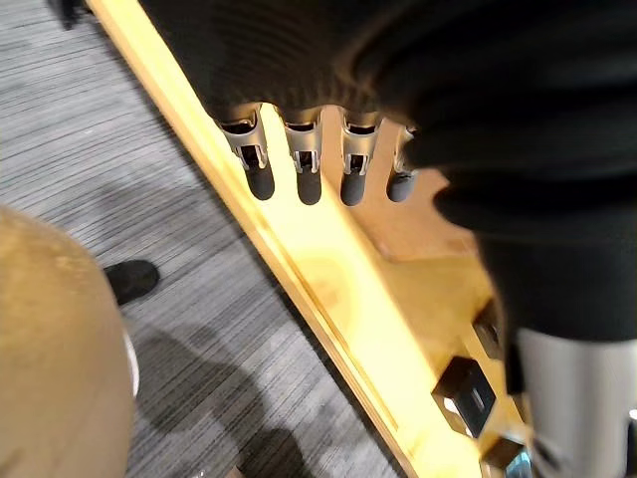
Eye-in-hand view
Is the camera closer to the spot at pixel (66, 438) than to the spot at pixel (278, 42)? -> No
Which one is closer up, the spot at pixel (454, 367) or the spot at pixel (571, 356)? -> The spot at pixel (571, 356)
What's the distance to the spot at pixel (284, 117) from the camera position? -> 4.6 in
